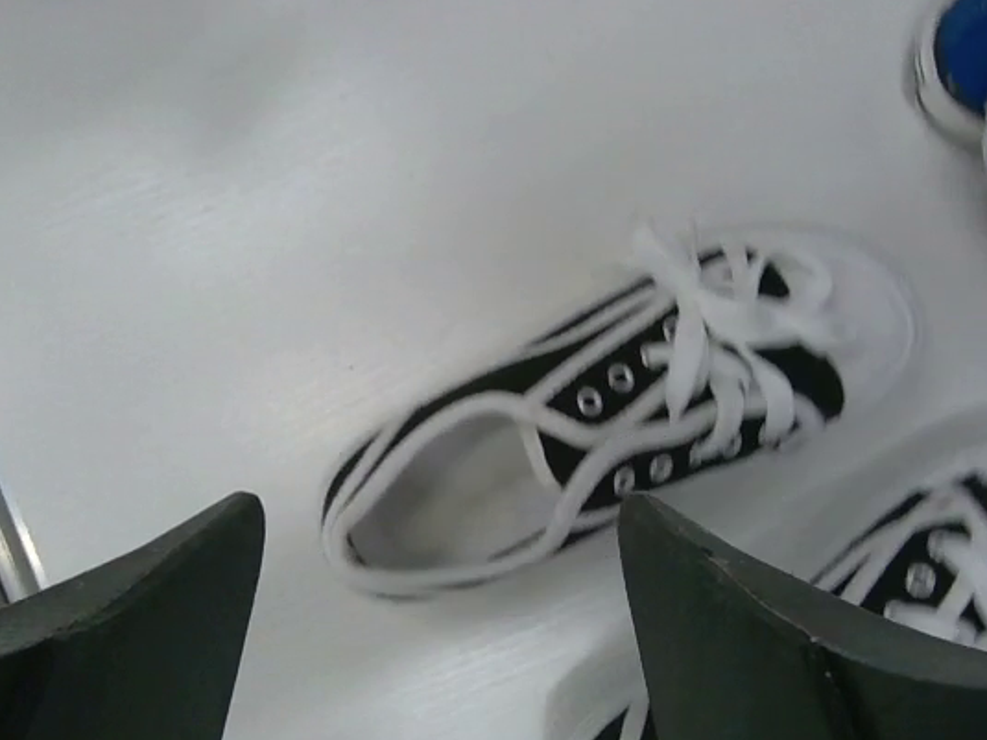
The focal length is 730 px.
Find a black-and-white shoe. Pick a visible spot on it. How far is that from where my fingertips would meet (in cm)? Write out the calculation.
Where the fingertips would meet: at (439, 512), depth ≈ 14.9 cm
Black-and-white shoe: at (749, 334), depth ≈ 25.0 cm
Forward = object depth - fingertip depth = 25.0 - 14.9 = 10.1 cm
Right of the fingertips ≈ 10.5 cm
Down from the fingertips ≈ -4.8 cm
Total distance = √(forward² + right² + down²) = √(10.1² + 10.5² + (-4.8)²) = 15.3 cm
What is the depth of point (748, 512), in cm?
30.6
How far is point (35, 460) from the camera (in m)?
0.341
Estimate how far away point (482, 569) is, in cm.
24.2
